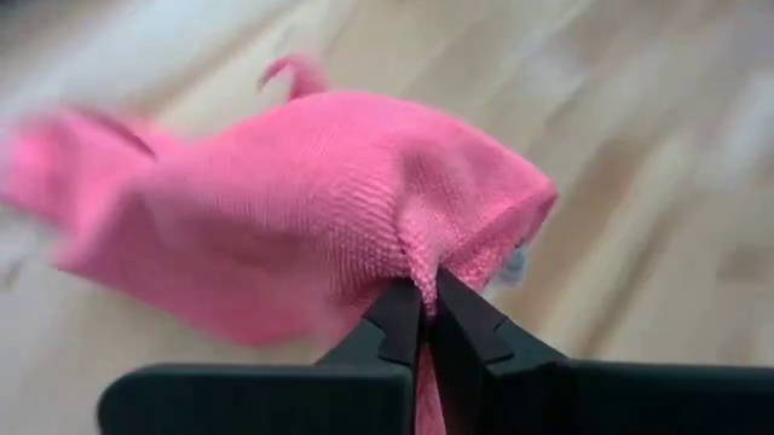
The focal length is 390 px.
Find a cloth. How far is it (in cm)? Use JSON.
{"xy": [254, 228], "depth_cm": 12.2}
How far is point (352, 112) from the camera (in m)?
0.12
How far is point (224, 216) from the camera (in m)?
0.13
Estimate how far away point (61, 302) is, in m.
0.19
